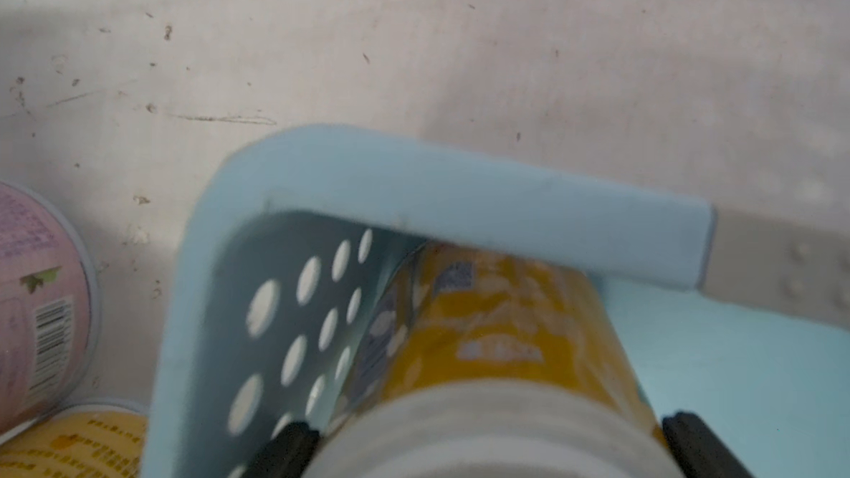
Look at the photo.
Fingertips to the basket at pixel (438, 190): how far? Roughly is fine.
2 in
